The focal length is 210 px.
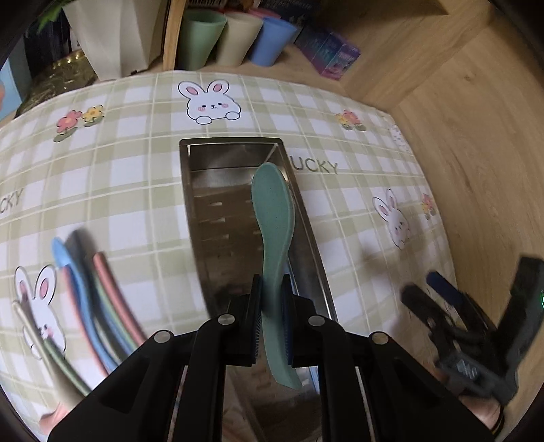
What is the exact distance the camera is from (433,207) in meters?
0.377

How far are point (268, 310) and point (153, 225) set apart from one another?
0.122m

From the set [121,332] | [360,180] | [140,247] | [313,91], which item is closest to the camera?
[121,332]

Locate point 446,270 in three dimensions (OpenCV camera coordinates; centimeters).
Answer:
(38.8, 9.7, 33.2)

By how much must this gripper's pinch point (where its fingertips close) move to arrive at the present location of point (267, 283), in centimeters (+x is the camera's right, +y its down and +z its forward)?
(-0.2, -0.3, -1.6)

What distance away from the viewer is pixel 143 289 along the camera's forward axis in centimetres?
14.2

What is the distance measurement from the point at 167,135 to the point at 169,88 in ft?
0.302

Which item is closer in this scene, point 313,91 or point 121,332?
point 121,332

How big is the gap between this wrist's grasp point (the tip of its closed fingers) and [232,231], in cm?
7.3

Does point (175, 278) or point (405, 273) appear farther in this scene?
point (405, 273)

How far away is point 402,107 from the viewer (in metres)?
0.409

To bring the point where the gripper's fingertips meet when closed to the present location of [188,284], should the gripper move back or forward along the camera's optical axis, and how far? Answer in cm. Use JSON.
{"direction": "forward", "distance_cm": 2.8}

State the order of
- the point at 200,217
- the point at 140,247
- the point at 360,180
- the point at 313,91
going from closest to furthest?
the point at 140,247 < the point at 200,217 < the point at 360,180 < the point at 313,91

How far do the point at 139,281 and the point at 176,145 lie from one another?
13.9cm

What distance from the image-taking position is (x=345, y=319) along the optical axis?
0.661 ft

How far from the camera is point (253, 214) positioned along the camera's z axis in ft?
0.657

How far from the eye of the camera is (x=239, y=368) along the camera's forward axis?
0.490 ft

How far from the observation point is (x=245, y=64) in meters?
0.322

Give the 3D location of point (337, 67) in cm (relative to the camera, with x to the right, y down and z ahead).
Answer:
(16.4, -38.9, 38.7)

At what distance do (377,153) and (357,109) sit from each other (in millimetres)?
120

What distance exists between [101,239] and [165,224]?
63mm

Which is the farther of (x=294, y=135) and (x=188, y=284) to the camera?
(x=294, y=135)

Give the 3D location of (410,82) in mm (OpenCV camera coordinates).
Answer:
(338, -349, 330)

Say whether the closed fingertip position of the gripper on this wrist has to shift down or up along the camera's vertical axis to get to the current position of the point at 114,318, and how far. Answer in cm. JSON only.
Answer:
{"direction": "down", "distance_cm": 3.8}

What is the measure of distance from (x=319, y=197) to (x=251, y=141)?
0.347ft

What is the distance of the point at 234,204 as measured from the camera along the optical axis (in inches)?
7.74

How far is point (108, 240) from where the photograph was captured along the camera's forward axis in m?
0.141
